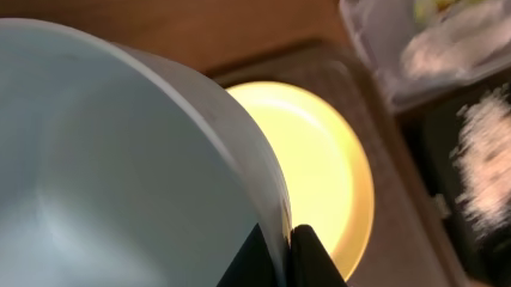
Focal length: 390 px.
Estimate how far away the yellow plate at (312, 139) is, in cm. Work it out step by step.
True size ~ 16.6 cm
Edge pixels: (277, 82), (361, 256)
Size in the image = sqrt((361 - 277)**2 + (256 - 82)**2) = 193 px
Depth = focal length * true size / size in the image = 390 * 16.6 / 193 = 33.5 cm
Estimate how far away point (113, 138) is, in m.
0.129
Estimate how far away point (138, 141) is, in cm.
12.7
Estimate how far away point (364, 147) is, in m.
0.383
